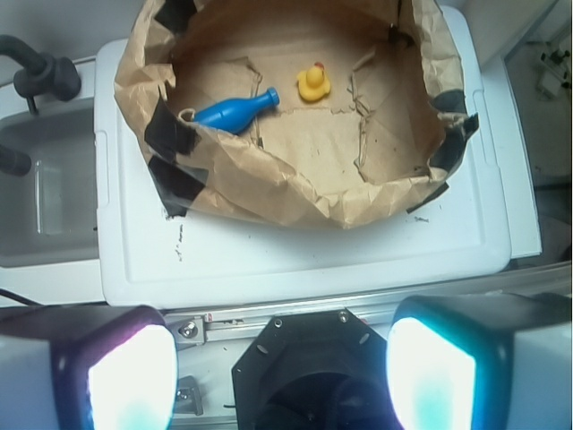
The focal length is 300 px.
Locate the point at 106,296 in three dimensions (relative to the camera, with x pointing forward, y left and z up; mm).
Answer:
(294, 169, -78)

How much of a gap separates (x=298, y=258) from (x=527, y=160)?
10.48 inches

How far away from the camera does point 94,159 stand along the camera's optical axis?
0.312 meters

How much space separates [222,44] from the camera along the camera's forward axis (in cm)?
30.2

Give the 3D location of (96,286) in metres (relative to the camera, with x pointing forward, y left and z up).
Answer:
(0.299, 0.183, -0.069)

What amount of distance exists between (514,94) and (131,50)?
0.381 m

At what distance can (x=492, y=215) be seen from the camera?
0.946ft

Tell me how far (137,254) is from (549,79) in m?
0.498

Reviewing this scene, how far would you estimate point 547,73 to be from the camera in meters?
0.300

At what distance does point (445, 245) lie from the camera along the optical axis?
287mm

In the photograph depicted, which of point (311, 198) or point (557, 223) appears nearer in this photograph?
point (311, 198)

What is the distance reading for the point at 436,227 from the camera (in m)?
0.289

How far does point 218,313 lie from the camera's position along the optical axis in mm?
289

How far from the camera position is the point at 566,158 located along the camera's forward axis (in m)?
0.294

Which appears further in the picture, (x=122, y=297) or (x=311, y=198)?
(x=122, y=297)

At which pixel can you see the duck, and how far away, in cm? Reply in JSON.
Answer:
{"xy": [312, 82], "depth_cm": 28.6}

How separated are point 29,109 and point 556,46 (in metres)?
0.630

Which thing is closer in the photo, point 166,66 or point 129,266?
point 166,66
